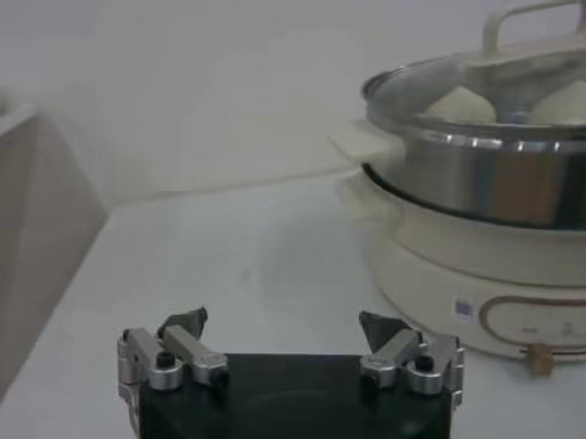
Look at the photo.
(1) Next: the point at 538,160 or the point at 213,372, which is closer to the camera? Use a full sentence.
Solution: Depth-wise, of the point at 538,160 and the point at 213,372, the nearer is the point at 213,372.
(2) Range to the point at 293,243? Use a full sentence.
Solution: The depth of the point at 293,243 is 56.1 centimeters.
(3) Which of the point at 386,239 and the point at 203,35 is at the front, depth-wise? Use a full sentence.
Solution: Looking at the point at 386,239 and the point at 203,35, what sits nearer the lens is the point at 386,239.
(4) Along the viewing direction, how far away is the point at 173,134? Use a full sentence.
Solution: The camera depth at the point at 173,134 is 68.7 centimeters.
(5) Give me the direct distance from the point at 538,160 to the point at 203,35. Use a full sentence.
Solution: The straight-line distance between the point at 538,160 and the point at 203,35 is 52.9 centimeters.
